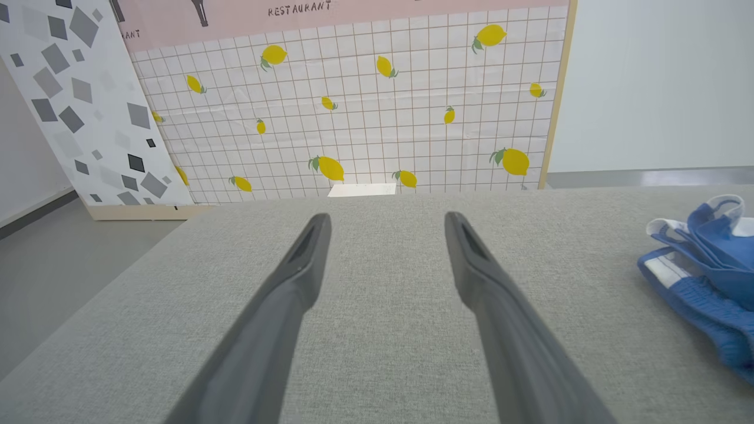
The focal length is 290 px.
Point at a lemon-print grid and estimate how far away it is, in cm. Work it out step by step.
Pixel: (386, 134)
Opposite edges: (159, 124), (554, 97)
Size in the image = sqrt((554 - 159)^2 + (124 - 97)^2) = 396 px
Physical size: about 126.1 cm
Depth = focal length * physical size / size in the image = 290 * 126.1 / 396 = 92.3 cm
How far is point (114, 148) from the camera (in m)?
1.060
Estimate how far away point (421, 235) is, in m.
0.342
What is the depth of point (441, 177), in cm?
96.4
